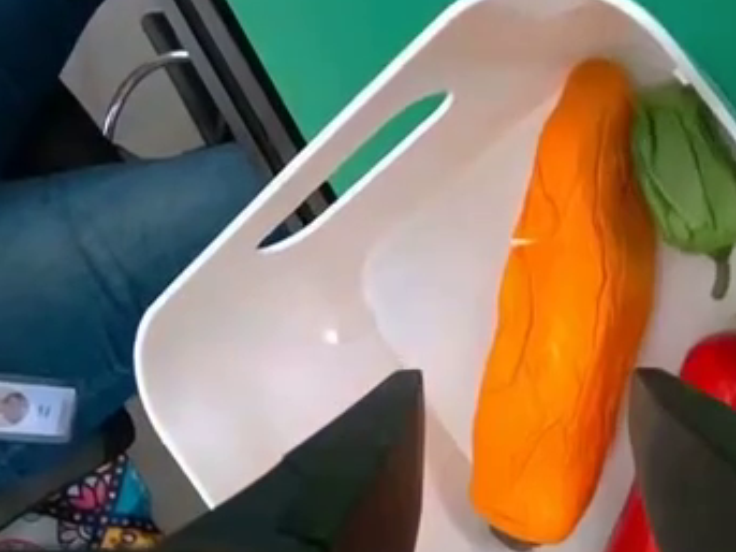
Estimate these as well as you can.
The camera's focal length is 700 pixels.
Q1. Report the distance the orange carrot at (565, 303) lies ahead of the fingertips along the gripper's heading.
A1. 6.0 cm

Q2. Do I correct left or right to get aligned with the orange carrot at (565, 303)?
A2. right

